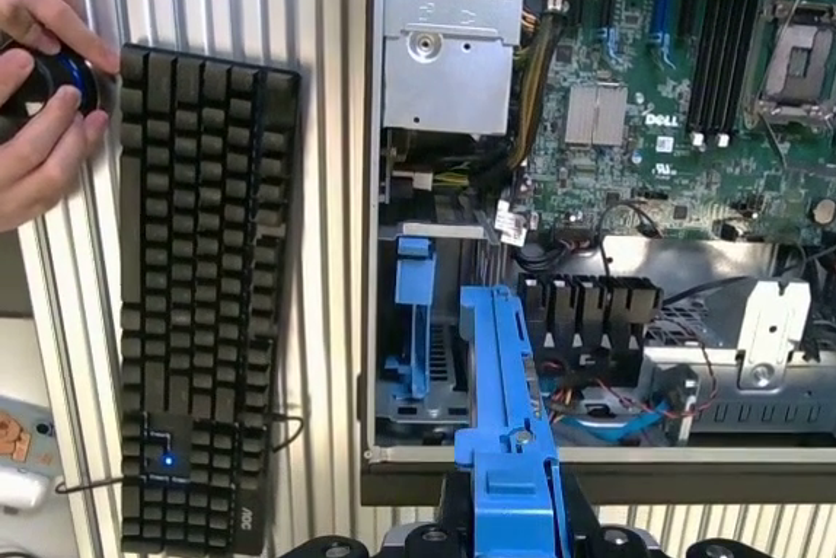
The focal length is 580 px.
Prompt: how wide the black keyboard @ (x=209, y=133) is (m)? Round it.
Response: About 0.12 m across.

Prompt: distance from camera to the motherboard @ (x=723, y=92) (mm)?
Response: 444 mm.

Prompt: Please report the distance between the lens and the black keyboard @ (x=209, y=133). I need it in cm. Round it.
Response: About 42 cm.

